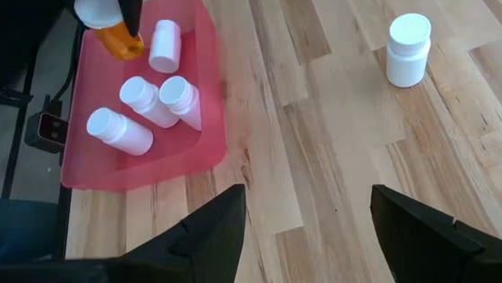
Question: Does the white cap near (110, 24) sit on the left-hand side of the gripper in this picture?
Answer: Yes.

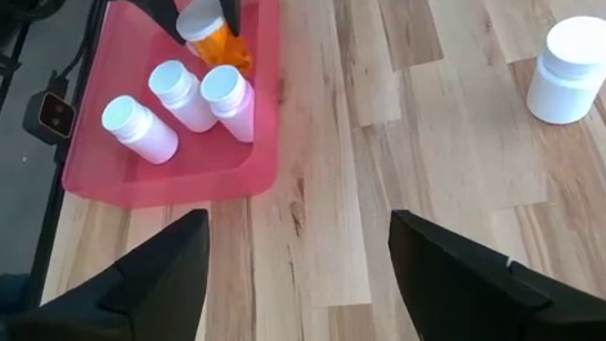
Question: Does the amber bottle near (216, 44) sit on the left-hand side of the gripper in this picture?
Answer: Yes.

